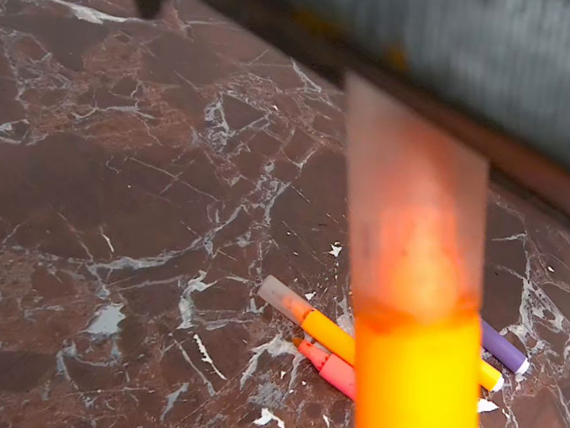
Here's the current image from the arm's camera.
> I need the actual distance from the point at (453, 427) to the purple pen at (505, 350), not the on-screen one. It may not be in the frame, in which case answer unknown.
31.4 centimeters
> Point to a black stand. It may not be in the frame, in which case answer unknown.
unknown
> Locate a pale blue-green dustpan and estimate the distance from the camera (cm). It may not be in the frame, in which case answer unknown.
unknown
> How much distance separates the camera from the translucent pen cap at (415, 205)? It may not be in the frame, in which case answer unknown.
4.6 centimeters
